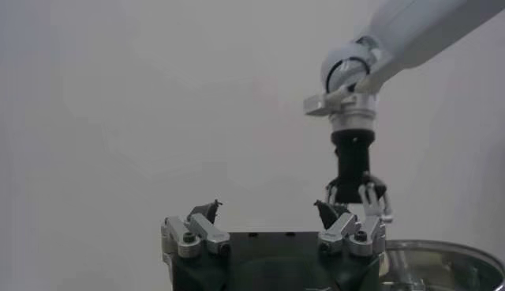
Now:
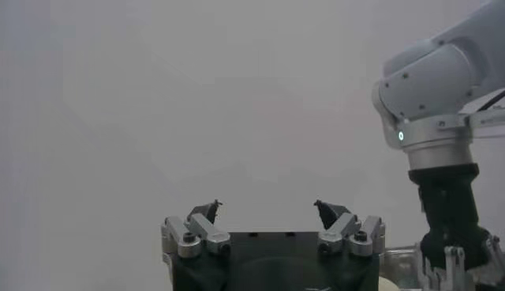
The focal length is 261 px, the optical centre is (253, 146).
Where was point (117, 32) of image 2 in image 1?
[93, 25]
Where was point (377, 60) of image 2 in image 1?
hidden
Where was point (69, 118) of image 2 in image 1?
[40, 112]
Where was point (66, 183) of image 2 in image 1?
[36, 179]
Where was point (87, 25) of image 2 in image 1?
[60, 16]
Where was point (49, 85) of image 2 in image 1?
[18, 77]
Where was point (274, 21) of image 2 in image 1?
[255, 20]
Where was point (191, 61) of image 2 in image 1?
[170, 56]
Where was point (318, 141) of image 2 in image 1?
[296, 140]
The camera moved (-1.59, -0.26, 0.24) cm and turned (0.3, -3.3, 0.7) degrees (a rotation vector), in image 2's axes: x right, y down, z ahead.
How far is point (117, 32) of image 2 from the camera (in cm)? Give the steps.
Match in image 1: (93, 25)
Lens distortion: small
With the camera's turn undone = (93, 25) rotated by (-0.3, 3.3, -0.7) degrees = (112, 32)
Parallax in x = 112 - 117 = -5 px, too small to triangulate
Estimated depth: about 65.8 cm
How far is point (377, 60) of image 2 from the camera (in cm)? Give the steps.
Match in image 1: hidden, so can't triangulate
Estimated depth: about 72.2 cm
